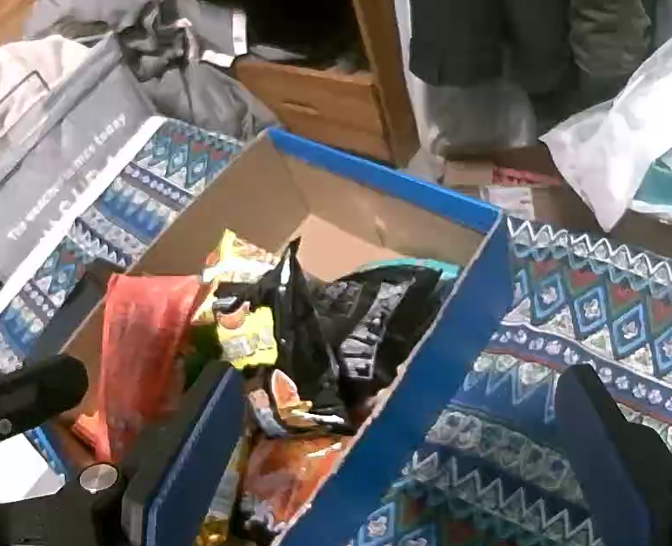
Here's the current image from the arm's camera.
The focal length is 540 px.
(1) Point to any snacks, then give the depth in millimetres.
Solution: column 284, row 343, 270 millimetres
